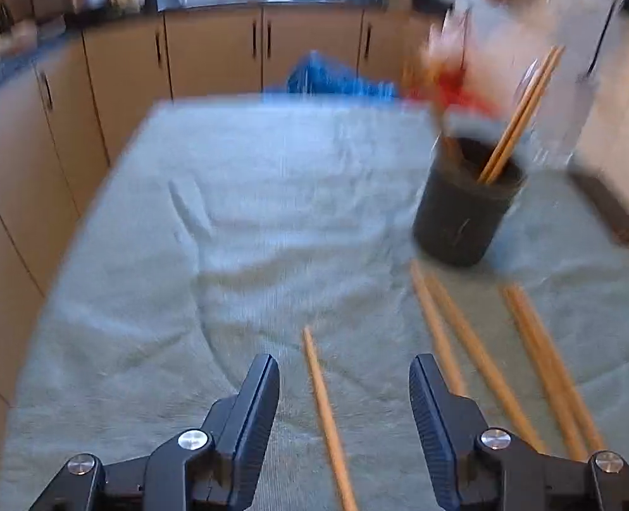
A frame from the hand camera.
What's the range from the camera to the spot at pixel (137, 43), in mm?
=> 1221
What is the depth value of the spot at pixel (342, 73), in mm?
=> 917
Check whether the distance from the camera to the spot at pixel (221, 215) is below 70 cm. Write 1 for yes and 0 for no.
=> 1
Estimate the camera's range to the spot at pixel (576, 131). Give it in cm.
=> 48.1
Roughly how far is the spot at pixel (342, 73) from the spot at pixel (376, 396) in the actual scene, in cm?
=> 87.2
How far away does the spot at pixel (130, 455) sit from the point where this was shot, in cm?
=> 20.6
